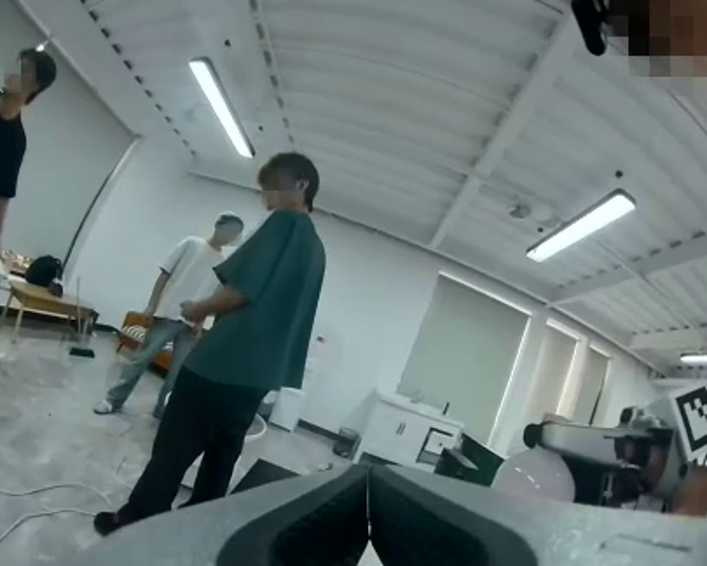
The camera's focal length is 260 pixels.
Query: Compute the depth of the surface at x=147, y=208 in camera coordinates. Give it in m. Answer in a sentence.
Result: The depth of the surface at x=147, y=208 is 3.49 m.
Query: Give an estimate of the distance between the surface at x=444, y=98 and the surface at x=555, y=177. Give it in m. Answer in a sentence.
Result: Measured in 3D, the distance from the surface at x=444, y=98 to the surface at x=555, y=177 is 1.07 m.
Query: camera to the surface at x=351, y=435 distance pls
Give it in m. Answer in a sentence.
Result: The surface at x=351, y=435 has a depth from the camera of 2.58 m.
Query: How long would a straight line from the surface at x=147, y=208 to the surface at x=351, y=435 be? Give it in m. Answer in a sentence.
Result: The Euclidean distance from the surface at x=147, y=208 to the surface at x=351, y=435 measures 4.32 m.
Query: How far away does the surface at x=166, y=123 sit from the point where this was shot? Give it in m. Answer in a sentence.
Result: Looking through the camera, the surface at x=166, y=123 is about 3.13 m away.
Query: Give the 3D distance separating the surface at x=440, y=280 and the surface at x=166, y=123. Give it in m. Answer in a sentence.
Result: From the surface at x=440, y=280 to the surface at x=166, y=123 it is 4.44 m.
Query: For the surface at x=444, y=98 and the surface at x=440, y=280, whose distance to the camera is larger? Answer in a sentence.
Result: For the surface at x=444, y=98 versus the surface at x=440, y=280, the deeper object is the surface at x=440, y=280.
